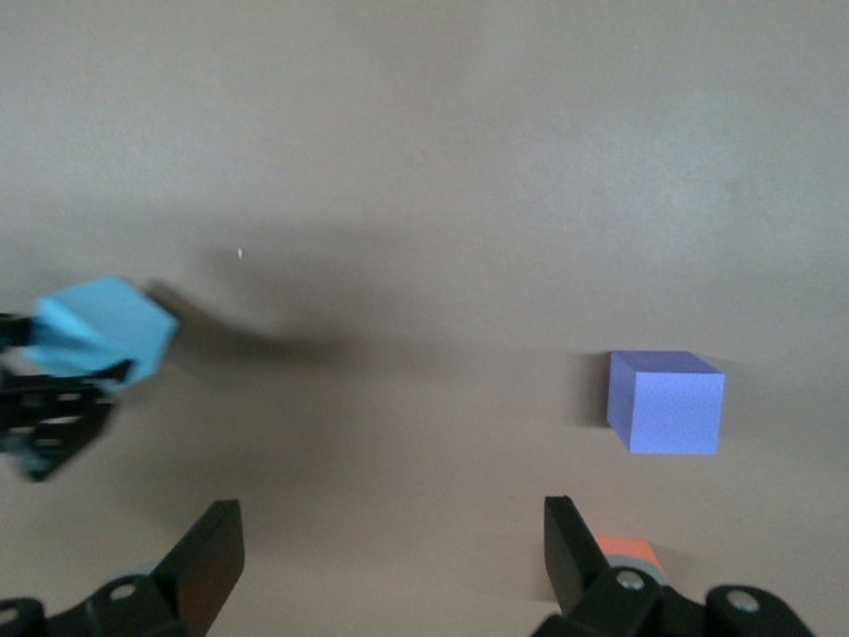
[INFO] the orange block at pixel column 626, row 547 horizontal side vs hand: right
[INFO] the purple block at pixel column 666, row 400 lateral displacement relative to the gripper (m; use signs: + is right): +0.176
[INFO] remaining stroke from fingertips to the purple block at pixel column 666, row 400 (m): 0.185
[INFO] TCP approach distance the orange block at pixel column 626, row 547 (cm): 25.0
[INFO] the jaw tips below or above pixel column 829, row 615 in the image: above
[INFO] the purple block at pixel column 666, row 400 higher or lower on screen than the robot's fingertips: higher
